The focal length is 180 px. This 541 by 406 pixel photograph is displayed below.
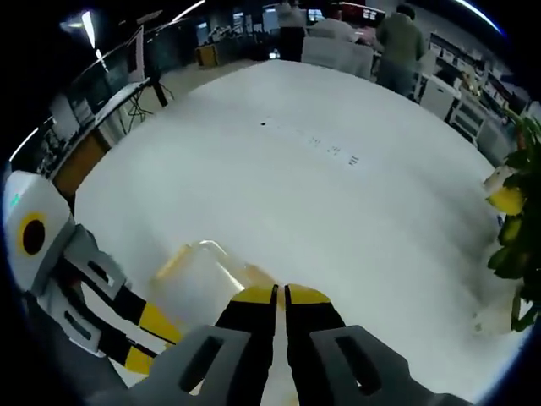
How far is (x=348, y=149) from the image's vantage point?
0.317 meters

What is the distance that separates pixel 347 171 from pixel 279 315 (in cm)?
24.5

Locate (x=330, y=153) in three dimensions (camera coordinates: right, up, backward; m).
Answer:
(0.096, 0.097, -0.311)

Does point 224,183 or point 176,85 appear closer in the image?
point 224,183

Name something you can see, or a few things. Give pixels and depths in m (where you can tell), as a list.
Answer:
- container (199,274): 0.207 m
- plant (516,245)

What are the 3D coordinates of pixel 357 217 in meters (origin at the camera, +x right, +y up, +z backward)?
(0.114, -0.017, -0.240)

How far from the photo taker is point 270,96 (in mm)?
461

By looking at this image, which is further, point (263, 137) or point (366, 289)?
point (263, 137)

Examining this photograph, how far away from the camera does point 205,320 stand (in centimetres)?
17.5

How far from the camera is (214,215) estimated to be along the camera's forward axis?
0.254 m

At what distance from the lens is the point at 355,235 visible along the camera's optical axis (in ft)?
0.743

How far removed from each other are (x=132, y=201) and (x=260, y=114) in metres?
0.357

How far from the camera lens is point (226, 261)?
21.6 cm

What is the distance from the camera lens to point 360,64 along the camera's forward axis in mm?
748

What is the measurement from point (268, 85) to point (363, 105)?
32.7cm

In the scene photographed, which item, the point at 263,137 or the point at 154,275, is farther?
the point at 263,137

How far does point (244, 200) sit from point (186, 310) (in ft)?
0.590

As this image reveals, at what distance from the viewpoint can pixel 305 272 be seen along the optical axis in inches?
8.09
